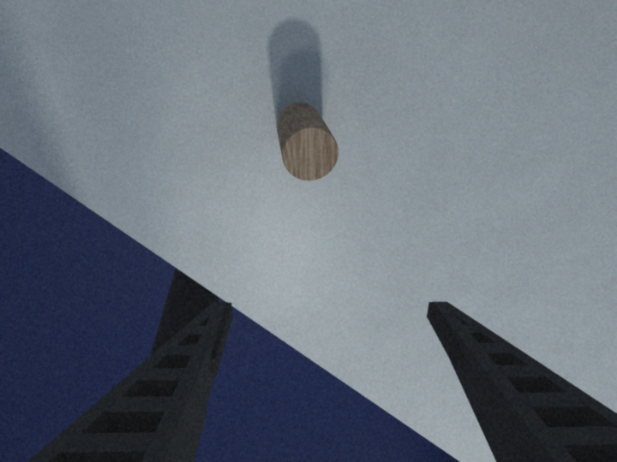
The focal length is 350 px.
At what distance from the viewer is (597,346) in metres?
0.522

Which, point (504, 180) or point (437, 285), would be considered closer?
point (504, 180)

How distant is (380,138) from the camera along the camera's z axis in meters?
0.303

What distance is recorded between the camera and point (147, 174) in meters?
0.294

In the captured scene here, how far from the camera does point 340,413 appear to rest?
166.7 centimetres

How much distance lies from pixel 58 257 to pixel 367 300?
100.5 cm

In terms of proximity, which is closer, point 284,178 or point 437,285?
point 284,178

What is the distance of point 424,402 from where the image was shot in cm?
54.1

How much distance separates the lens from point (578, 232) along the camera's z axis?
1.289 feet

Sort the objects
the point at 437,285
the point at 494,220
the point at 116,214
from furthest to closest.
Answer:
the point at 437,285 > the point at 494,220 > the point at 116,214

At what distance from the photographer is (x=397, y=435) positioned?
6.078 feet

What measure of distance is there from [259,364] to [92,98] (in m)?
1.303

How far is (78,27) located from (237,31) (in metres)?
0.104

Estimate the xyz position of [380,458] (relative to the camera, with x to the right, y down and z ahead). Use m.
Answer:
(0.396, 1.260, 1.961)

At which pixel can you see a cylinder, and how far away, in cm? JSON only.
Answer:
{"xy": [306, 142], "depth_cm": 22.8}

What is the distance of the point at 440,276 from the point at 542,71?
21.9cm

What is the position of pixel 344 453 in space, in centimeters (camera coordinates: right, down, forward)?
(18.9, 118.6, 188.1)

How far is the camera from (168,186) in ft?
0.990
